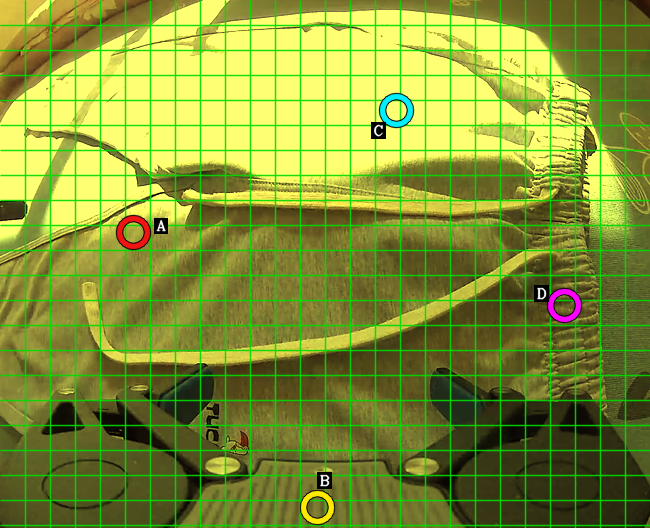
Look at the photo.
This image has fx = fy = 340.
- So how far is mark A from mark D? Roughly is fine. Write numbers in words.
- Thirty-two centimetres
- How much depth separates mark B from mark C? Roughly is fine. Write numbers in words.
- Twenty centimetres
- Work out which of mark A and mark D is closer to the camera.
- Mark D
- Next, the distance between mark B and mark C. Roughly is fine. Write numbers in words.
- Twenty-seven centimetres
